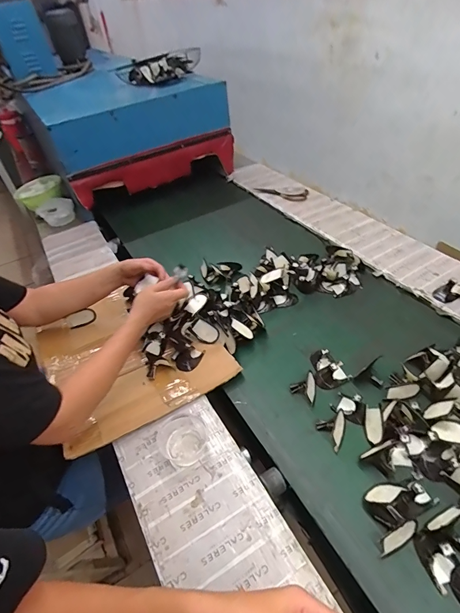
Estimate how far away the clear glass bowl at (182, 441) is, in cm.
63.1
